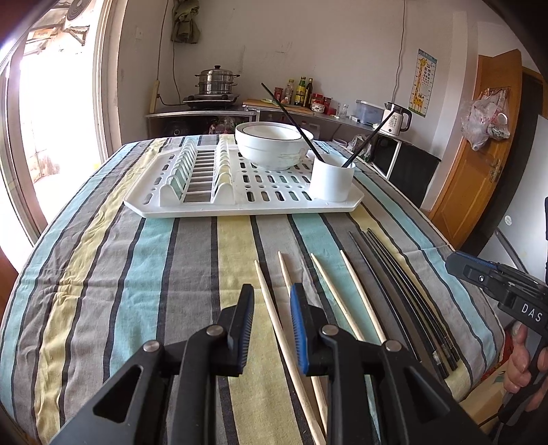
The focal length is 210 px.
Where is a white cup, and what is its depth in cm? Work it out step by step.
Pixel: (331, 181)
Opposite edges: (311, 174), (352, 181)
Size in pixels = √((352 - 311)² + (181 - 174)²) = 42 px
True size ≈ 6.5 cm
Distance from the camera = focal length × true size / size in pixels = 210 × 6.5 / 42 = 32.5 cm
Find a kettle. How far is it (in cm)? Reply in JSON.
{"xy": [397, 118], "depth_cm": 105.5}
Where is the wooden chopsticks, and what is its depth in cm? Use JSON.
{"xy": [274, 315], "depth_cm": 17.5}
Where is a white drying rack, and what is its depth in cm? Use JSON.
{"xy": [192, 209], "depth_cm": 25.8}
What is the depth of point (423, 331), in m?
0.169
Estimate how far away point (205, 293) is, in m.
0.185
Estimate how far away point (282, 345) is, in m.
0.155
